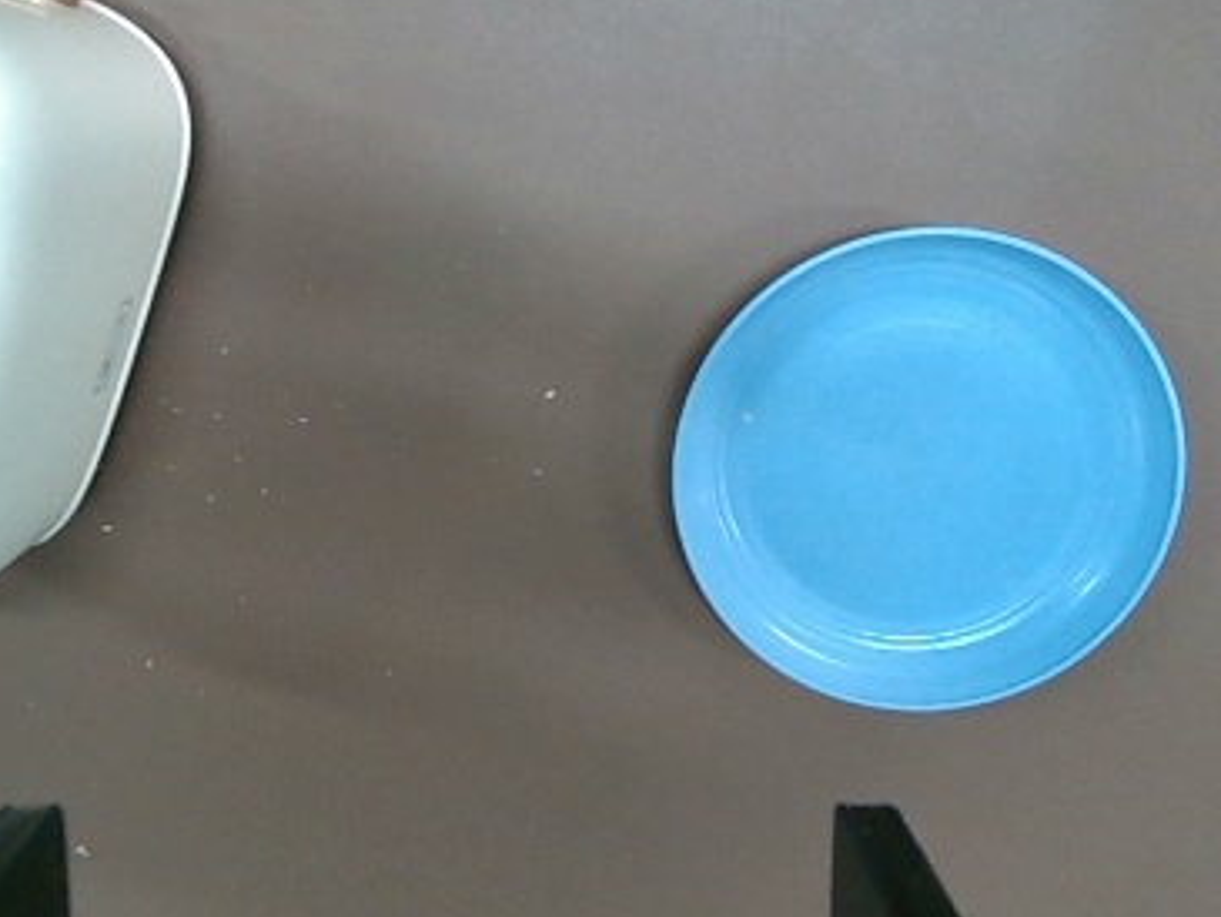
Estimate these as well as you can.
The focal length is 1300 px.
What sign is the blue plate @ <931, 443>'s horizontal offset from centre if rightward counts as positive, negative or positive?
positive
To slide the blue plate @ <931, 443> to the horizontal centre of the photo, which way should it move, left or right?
left
